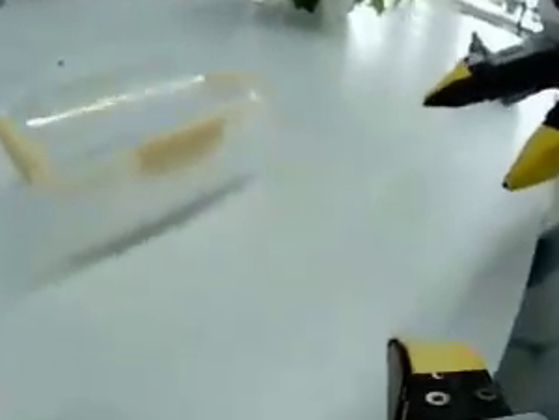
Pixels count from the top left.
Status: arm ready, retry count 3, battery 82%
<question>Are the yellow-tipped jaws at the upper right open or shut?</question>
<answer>Open</answer>
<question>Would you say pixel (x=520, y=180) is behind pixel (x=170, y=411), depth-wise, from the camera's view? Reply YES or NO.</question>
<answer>YES</answer>
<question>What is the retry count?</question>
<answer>3 retries</answer>
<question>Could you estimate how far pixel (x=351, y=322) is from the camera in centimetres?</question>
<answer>approximately 23.3 cm</answer>
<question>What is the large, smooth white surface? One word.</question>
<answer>Table</answer>
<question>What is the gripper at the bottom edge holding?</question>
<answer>The gripper at the bottom edge doesn't appear to be holding anything.</answer>
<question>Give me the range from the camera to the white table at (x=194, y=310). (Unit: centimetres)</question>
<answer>approximately 21.9 cm</answer>
